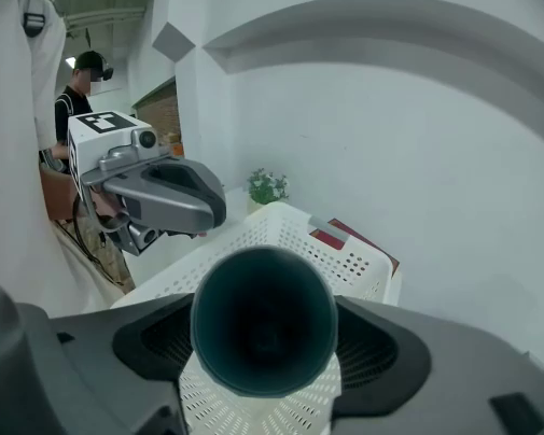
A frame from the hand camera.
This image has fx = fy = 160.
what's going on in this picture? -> a gripper is holding a dark teal cup over a white plastic basket, with another gripper, a small potted plant and a person in a cap in the background.
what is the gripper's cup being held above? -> a white plastic basket
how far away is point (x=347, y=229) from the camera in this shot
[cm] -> 59.1 cm
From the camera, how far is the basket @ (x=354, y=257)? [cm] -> 27.9 cm
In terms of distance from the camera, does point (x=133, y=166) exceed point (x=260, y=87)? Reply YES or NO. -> NO
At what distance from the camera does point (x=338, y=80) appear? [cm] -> 44.4 cm
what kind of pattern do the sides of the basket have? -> lots of small holes
